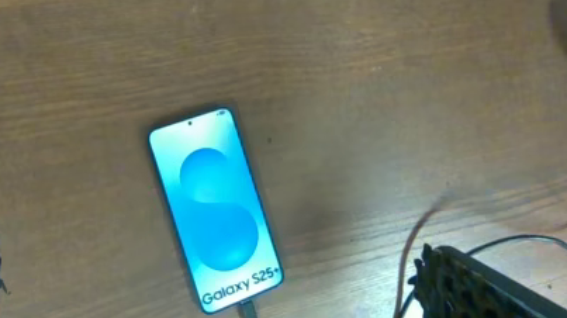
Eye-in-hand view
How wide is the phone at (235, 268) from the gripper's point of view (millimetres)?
72 mm.
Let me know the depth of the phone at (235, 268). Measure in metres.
0.375 m.
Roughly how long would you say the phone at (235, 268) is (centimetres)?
15.6 cm.
